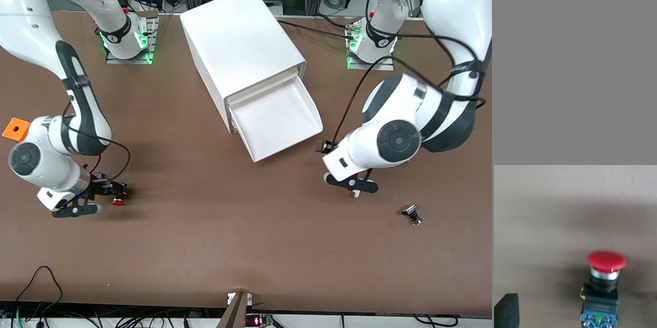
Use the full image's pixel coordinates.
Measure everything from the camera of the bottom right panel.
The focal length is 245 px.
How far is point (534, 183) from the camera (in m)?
0.236
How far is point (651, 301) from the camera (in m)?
0.248
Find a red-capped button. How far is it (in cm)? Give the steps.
Pixel: (606, 261)
Opposite edges: (586, 260), (626, 264)
Size in the image = sqrt((626 - 586)^2 + (264 - 260)^2) = 40 px
Real size: about 3.5 cm
Depth = focal length * real size / size in the image = 245 * 3.5 / 40 = 21.4 cm
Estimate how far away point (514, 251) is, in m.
0.246
